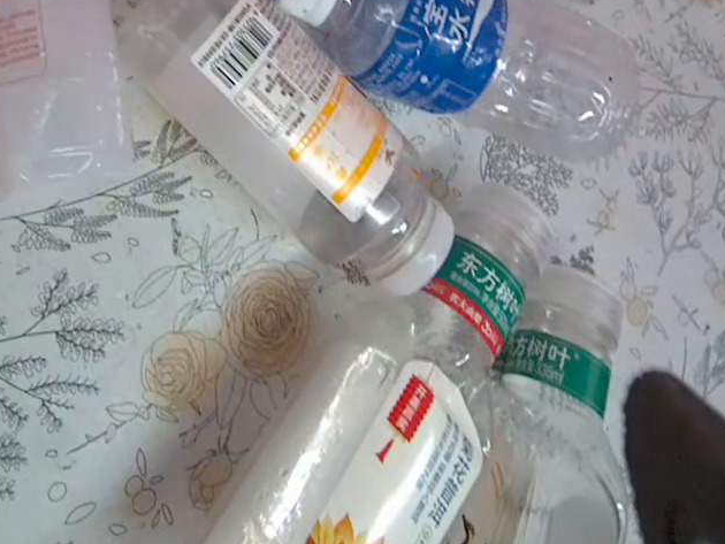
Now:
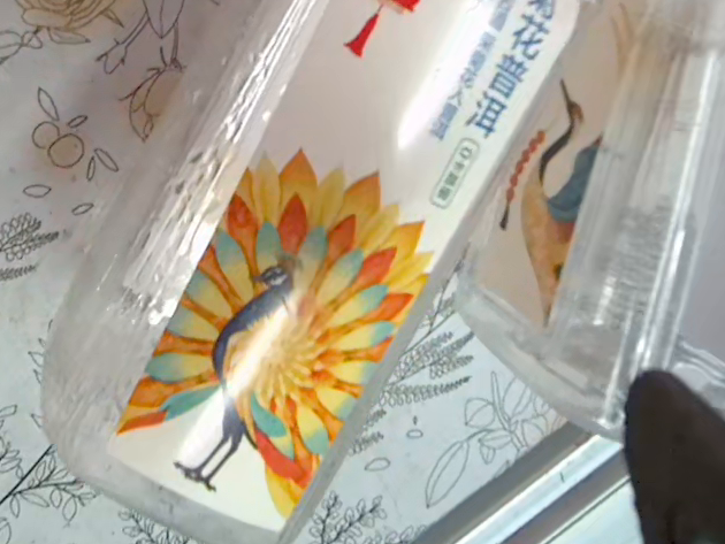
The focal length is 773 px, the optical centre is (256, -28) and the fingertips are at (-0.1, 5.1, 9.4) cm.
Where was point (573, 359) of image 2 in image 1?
out of view
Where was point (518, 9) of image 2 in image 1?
[456, 452]
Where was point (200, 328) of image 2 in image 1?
out of view
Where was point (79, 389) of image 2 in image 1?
out of view
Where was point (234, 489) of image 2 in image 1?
out of view
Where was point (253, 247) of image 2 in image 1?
out of view
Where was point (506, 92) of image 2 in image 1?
[448, 501]
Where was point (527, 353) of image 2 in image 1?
out of view
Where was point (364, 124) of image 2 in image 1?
[379, 506]
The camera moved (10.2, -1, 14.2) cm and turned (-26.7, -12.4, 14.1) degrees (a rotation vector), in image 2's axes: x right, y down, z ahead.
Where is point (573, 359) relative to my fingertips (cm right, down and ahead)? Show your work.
Match in image 1: out of view, so can't triangulate
Depth ≈ 15.4 cm
Right of the camera ≈ 6.3 cm
Down from the camera ≈ 7.2 cm
From the fingertips = (right, down, depth) − fingertips = (6.3, 7.2, 15.4) − (-0.1, 5.1, 9.4) = (6.4, 2.1, 6.0) cm
Between the fingers? no
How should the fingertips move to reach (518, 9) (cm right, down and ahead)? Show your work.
Match in image 1: (456, 452)
Lens distortion: small
Without the rotation = (456, 452) rotated by (26.7, 12.4, -14.1) degrees = (671, -12)
Shift in x = 671 − 518 = 153 px
Pixels from centre = 671 − 256 = 415 px
Depth = (focal length × move right − pixels from centre × move ahead) / shift = (773 × 10.2 − 415 × 14.2) / 153 = (7884.6 − 5893) / 153 = 1991.6 / 153 = 13.0 cm
Right of the camera = (x − centre x) × depth / focal length = (518 − 256) × 13.0 / 773 = 4.4 cm
Down from the camera = (y − centre y) × depth / focal length = (9 − (-28)) × 13.0 / 773 = 0.6 cm
From the fingertips = (right, down, depth) − fingertips = (4.4, 0.6, 13.0) − (-0.1, 5.1, 9.4) = (4.5, -4.5, 3.6) cm
Between the fingers? no
